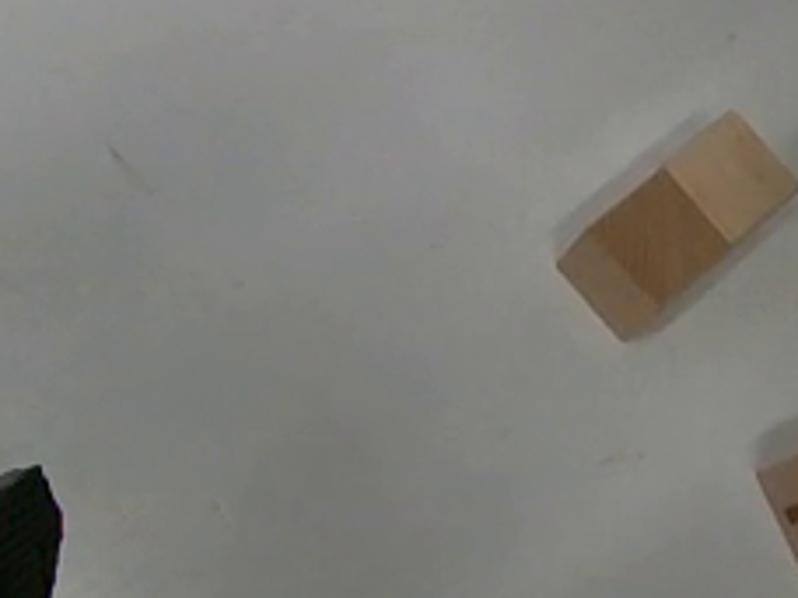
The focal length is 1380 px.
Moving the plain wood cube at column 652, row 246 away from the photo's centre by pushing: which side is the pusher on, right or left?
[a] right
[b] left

b

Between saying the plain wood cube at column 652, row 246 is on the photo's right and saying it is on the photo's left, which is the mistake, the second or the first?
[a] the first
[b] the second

b

